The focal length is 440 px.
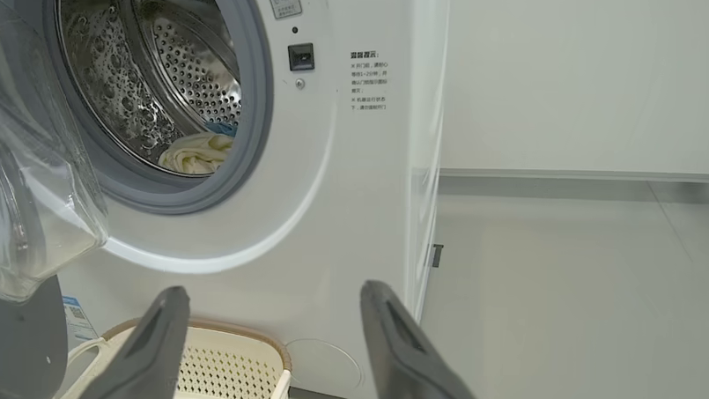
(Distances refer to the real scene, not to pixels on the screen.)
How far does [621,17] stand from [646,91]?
0.153 meters

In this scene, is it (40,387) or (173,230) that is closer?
(40,387)

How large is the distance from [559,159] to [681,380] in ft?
1.658

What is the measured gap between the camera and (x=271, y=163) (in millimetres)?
437

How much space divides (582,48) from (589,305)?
0.477 meters

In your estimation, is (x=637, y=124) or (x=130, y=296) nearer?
(x=130, y=296)

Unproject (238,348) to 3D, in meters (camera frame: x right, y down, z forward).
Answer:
(-0.154, 0.199, 0.554)

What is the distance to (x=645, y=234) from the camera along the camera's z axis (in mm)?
950

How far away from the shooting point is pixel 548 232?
3.179ft

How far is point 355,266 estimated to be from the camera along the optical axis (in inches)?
17.93

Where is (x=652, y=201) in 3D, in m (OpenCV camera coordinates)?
(0.632, 0.008, 1.057)

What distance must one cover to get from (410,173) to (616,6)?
70.6cm

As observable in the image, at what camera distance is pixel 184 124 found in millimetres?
760

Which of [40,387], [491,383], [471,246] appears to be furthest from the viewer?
[471,246]

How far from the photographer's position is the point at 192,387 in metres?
0.600

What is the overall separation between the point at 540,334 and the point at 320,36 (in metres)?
0.584

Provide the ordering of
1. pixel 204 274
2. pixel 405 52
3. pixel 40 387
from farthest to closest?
pixel 204 274 > pixel 405 52 > pixel 40 387

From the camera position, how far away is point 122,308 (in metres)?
0.599

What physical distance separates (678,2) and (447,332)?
69.4cm

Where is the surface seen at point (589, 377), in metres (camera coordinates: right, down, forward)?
(0.324, 0.249, 0.647)

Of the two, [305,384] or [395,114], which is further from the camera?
[305,384]

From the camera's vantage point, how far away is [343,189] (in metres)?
0.412

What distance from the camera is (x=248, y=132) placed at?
42.0cm
